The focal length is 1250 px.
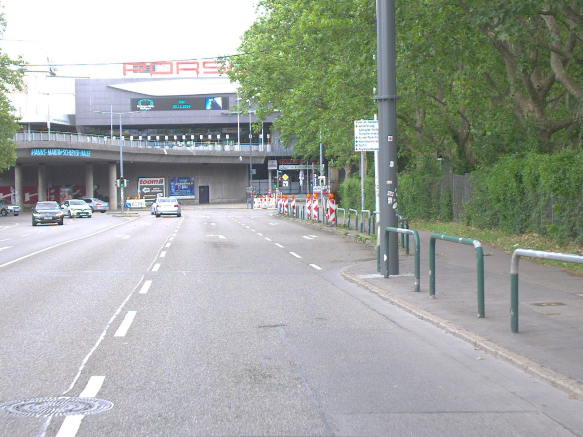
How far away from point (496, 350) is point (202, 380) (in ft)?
10.5

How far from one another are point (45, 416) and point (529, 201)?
28.2m

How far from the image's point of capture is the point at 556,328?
1348 cm

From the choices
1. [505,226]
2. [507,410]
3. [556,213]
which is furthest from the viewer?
[505,226]

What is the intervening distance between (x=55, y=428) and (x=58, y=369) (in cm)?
295

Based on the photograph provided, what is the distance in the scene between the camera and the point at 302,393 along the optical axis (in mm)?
9860

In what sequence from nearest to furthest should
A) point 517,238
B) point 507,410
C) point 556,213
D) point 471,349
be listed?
1. point 507,410
2. point 471,349
3. point 556,213
4. point 517,238

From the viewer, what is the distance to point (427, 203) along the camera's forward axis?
190ft

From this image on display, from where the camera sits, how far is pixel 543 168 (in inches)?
1297

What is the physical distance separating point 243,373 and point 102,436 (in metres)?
2.99

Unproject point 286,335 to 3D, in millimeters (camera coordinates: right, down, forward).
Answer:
(-61, 1289, 13907)

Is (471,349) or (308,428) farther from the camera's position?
(471,349)

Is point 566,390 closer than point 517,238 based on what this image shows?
Yes

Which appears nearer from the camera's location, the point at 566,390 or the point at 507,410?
the point at 507,410

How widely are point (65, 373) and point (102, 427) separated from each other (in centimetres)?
268

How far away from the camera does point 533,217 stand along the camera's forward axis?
35.3 metres

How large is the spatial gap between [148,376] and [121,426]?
7.71 feet

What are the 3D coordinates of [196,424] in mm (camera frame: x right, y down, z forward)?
(-640, 1381, 8401)

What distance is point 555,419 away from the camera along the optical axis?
8706 mm

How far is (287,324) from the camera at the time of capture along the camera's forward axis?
49.7 feet

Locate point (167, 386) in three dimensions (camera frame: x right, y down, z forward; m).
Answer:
(-1.02, 1.37, 10.21)

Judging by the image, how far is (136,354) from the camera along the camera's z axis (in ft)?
39.9

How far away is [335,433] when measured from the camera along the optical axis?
818cm
